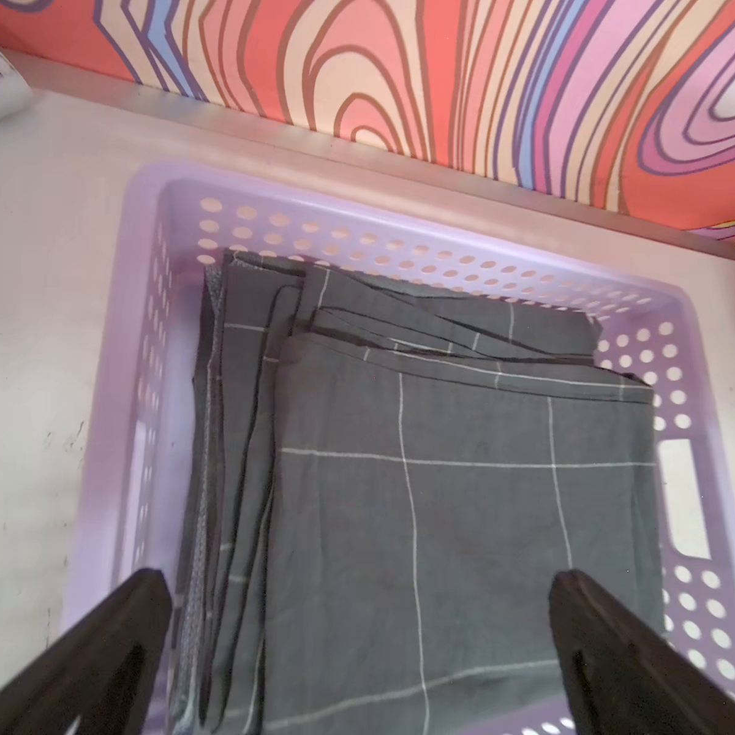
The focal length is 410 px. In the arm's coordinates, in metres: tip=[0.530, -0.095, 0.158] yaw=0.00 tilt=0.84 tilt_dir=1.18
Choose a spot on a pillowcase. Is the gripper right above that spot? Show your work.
Pillowcase: at (437, 509)
Where the gripper would land: (282, 554)
Offset right in the picture ≈ 0.079 m
Offset up in the picture ≈ 0.014 m
Picture right, in the arm's axes = (cos(yaw), sin(yaw)) = (cos(0.00), sin(0.00)) = (1.000, 0.000)
Picture up, in the arm's axes = (-sin(yaw), cos(yaw)) = (0.000, 1.000)
Move = offset right × picture right + offset up × picture up = 0.079 × (1.000, 0.000) + 0.014 × (0.000, 1.000) = (0.079, 0.014) m
Goal = tip + move = (0.530, -0.095) + (0.079, 0.014) = (0.609, -0.081) m
Length of the move = √(0.079² + 0.014²) = 0.080 m
Lined up (within 0.02 m)? 0.080 ≥ 0.02, so no
